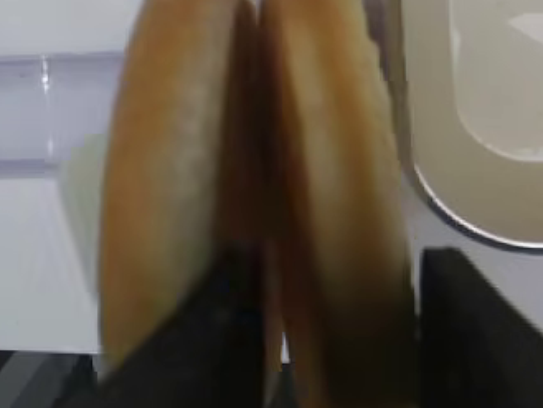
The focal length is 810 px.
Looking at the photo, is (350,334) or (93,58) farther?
(93,58)

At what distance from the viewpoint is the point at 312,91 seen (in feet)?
0.356

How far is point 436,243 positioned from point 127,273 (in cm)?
12.3

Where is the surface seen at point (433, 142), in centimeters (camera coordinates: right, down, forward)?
(3.9, -1.4, 19.1)

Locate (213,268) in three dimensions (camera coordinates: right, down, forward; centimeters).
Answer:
(-0.8, 0.9, 11.1)

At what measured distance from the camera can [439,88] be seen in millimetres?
189

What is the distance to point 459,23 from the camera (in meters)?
0.181

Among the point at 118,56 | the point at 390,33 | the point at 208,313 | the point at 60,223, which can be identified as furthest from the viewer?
the point at 60,223

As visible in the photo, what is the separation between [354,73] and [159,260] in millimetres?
36

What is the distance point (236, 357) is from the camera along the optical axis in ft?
0.325

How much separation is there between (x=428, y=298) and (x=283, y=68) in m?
0.037

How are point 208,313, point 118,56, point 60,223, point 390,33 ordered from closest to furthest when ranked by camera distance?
point 208,313 → point 390,33 → point 118,56 → point 60,223

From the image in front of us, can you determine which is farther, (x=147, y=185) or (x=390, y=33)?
(x=390, y=33)

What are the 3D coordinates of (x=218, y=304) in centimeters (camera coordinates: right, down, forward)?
(-0.6, 1.2, 10.1)

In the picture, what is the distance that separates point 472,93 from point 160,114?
0.101 meters

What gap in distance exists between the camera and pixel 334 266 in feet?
0.352

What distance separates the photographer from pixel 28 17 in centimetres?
20.9

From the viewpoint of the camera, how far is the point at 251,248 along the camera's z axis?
121 millimetres

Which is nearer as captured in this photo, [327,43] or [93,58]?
[327,43]

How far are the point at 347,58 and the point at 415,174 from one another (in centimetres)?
7.8

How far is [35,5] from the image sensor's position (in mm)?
207

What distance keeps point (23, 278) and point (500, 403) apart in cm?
20.4

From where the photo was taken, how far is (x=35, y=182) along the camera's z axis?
23.6 centimetres
